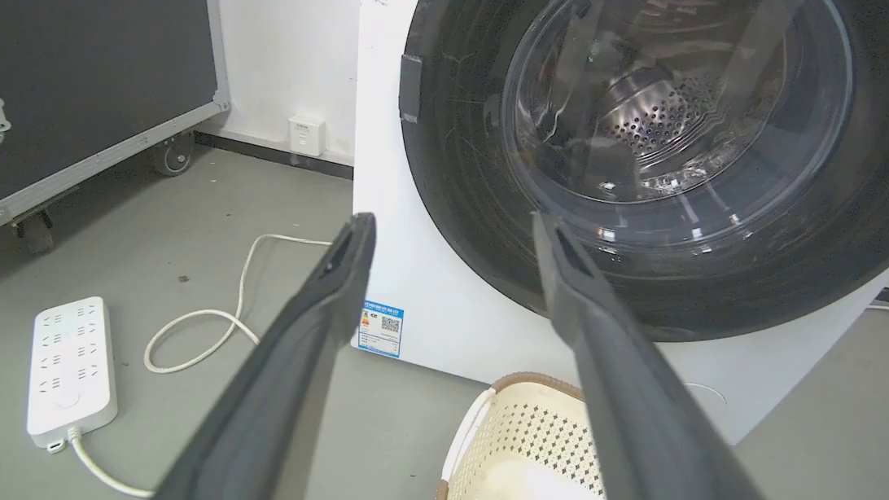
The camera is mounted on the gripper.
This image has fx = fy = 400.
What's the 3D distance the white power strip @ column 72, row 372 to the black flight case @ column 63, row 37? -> 21.6 in
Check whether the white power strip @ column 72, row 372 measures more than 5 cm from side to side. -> yes
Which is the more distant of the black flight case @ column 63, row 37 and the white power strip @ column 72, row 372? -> the black flight case
